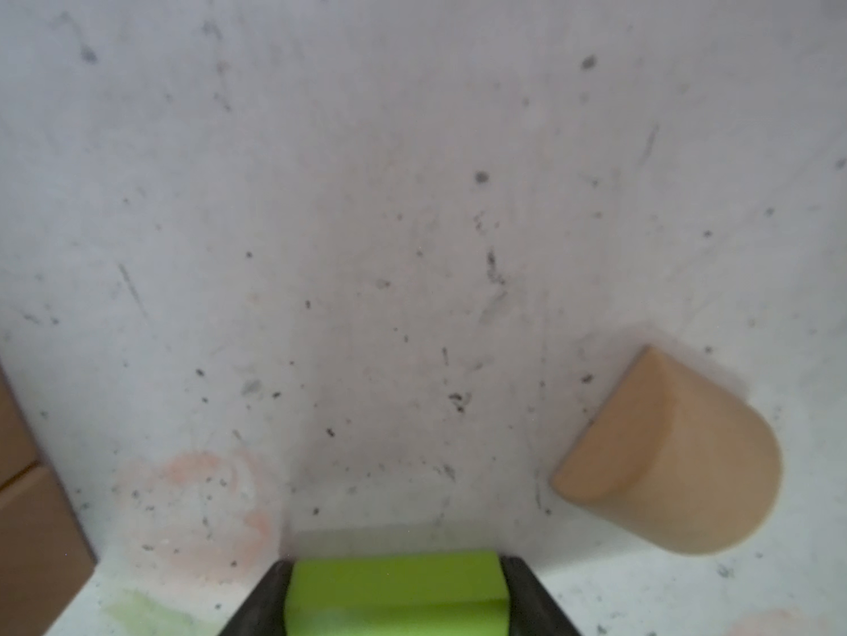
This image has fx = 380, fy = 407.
The green block at pixel column 403, row 618 lies, in relation to the rounded tan block at pixel column 672, row 466, on the left side of it in the image.
Along the image's vertical axis, the green block at pixel column 403, row 618 is displaced from the rounded tan block at pixel column 672, row 466 in this direction: down.
